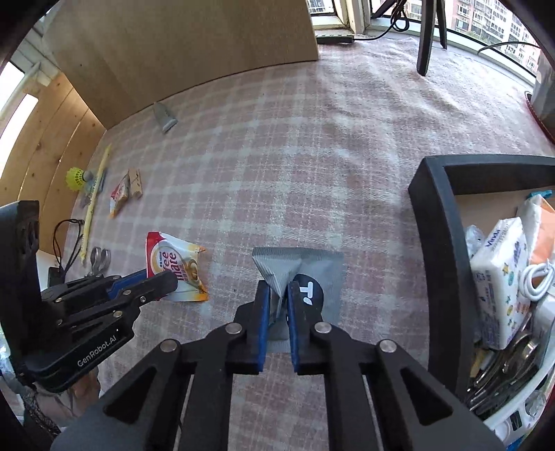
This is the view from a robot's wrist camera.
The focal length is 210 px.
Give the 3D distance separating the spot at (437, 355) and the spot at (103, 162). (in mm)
Approx. 548 mm.
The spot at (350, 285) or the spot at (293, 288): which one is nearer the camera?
The spot at (293, 288).
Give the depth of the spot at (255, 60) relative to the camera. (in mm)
Approx. 239 mm.
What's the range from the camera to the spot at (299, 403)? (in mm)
Approx. 131 mm.
